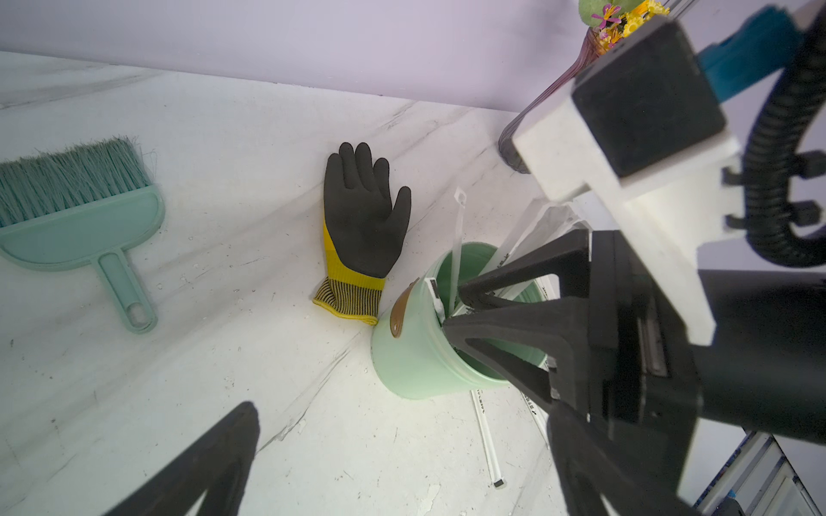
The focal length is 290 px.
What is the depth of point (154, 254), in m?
0.285
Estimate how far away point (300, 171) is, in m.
0.387
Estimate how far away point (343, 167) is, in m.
0.398
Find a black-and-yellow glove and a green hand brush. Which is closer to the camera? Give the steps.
Black-and-yellow glove: pixel (363, 222), depth ≈ 37.1 cm
Green hand brush: pixel (75, 209), depth ≈ 26.7 cm
Compare the depths: 26.7 < 37.1
Closer to the camera: green hand brush
